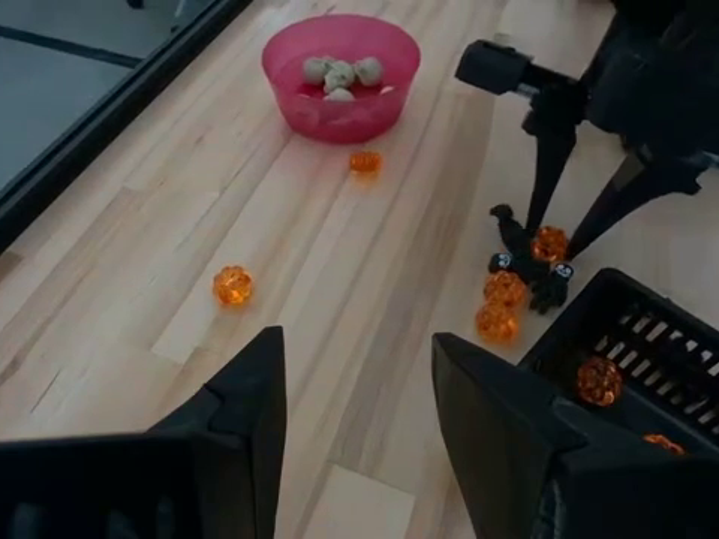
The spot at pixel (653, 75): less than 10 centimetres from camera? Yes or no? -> no
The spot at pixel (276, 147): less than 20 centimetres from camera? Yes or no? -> no
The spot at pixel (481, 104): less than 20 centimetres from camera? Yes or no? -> no
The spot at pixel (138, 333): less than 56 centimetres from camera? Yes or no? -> yes
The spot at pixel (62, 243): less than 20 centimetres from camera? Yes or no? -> no
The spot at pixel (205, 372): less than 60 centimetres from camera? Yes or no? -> yes
